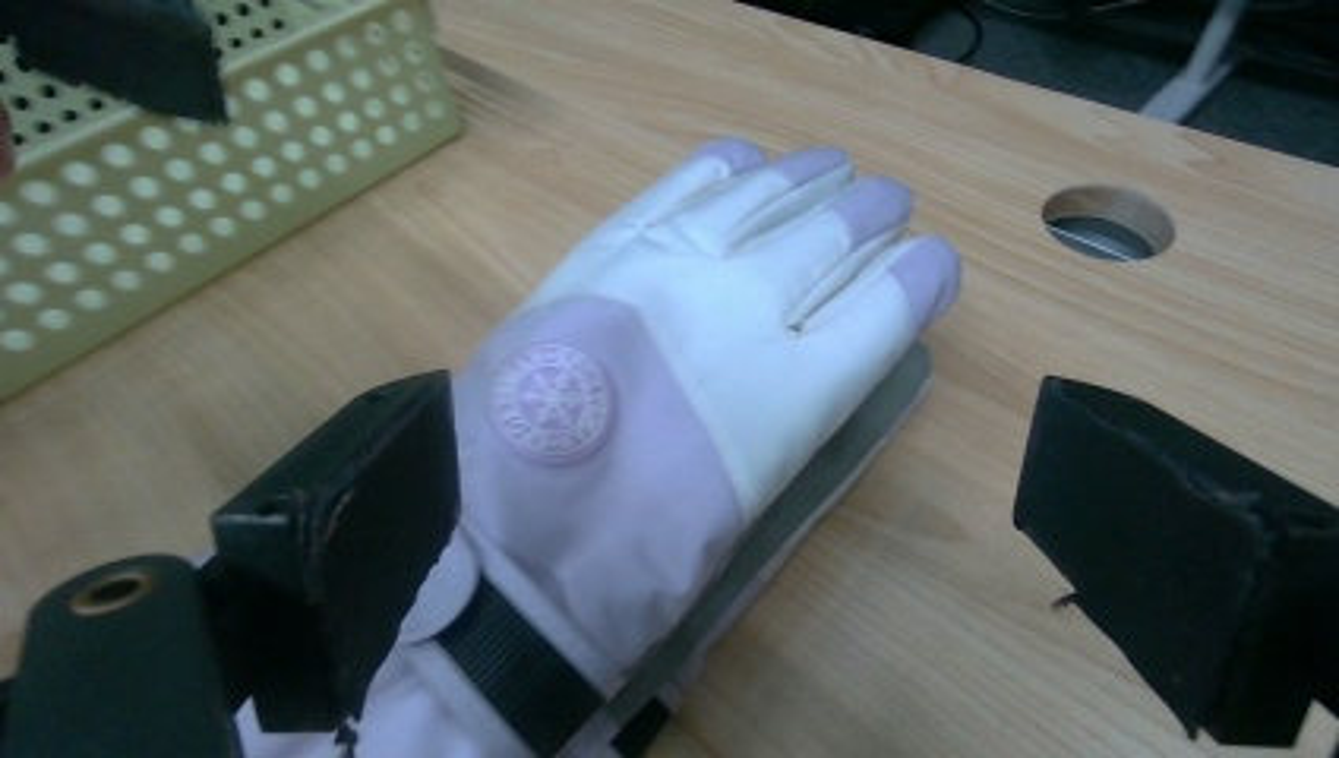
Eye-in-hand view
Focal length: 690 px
**Question:** In terms of width, is the round embossed badge smaller than 6 centimetres?
1) No
2) Yes
**Answer:** 2

**Question:** Which way along the image's horizontal axis does the glove need to go to meet the basket at (146, 197)? Choose left or right.
1) right
2) left
**Answer:** 2

**Question:** The basket at (146, 197) stays where it is. Does the round embossed badge need to be moved left or right to reach it?
1) right
2) left
**Answer:** 2

**Question:** which way does the basket at (146, 197) move in the image to get to the glove, up or down?
1) down
2) up
**Answer:** 1

**Question:** Does the basket at (146, 197) need to move down or up in the image so that it reaches the round embossed badge?
1) up
2) down
**Answer:** 2

**Question:** Relative to the glove, is the basket at (146, 197) farther from or closer to the camera?
1) farther
2) closer
**Answer:** 1

**Question:** Which way, closer to the camera or farther from it, must the basket at (146, 197) be carried to arrive at the round embossed badge?
1) farther
2) closer
**Answer:** 2

